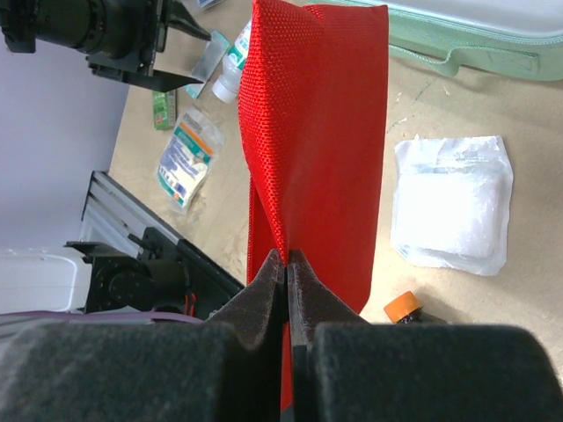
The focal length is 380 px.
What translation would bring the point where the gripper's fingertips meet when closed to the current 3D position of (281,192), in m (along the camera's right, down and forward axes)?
(-0.002, -0.023, -0.034)

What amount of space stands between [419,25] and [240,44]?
0.678ft

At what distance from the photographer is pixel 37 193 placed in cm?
63.2

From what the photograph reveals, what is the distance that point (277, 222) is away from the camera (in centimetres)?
11.9

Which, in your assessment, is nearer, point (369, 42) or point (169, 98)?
point (369, 42)

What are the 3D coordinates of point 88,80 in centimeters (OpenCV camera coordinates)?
(-30.5, -20.7, 61.1)

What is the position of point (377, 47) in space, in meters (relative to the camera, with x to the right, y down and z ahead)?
(0.036, -0.062, 0.143)

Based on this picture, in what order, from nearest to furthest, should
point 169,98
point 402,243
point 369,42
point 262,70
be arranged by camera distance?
1. point 262,70
2. point 369,42
3. point 402,243
4. point 169,98

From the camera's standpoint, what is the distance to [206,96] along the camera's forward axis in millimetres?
511

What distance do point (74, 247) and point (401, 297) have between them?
35.5 centimetres

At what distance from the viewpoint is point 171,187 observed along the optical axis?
1.754 feet

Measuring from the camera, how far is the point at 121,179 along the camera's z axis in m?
0.64

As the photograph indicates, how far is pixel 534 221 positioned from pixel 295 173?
0.25 meters

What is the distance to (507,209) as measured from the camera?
0.962 feet

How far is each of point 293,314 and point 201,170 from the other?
44.5 centimetres

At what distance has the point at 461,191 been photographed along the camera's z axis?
1.015 ft

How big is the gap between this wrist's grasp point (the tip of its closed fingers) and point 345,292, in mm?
53

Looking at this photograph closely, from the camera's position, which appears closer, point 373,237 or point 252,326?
point 252,326

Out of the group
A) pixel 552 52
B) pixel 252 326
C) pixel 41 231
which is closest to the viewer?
pixel 252 326

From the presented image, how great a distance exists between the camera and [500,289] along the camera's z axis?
297mm

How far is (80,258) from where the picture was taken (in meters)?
0.40

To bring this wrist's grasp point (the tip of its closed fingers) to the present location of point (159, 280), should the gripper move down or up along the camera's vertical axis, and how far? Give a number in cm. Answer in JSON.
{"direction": "down", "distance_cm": 6.7}

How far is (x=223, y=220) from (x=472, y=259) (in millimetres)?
295

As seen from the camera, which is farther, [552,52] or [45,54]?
[45,54]

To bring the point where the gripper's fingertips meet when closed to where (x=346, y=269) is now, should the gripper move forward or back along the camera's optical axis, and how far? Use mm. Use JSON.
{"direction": "forward", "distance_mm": 33}

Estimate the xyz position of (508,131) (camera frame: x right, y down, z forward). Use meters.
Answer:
(0.179, -0.063, 0.295)

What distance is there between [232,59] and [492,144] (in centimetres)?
27.5
